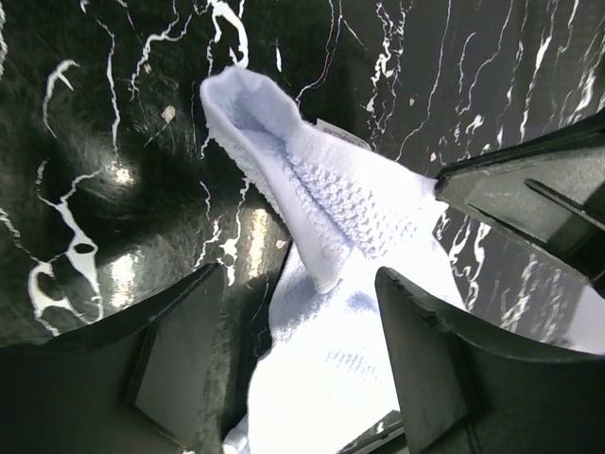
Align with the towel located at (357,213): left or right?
Right, I think.
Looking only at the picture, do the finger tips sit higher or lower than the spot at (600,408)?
The finger tips are higher in the picture.
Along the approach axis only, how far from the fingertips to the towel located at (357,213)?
The towel located at (357,213): 0.020 m.
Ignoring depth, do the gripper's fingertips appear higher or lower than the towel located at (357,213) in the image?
The gripper's fingertips are lower in the image.
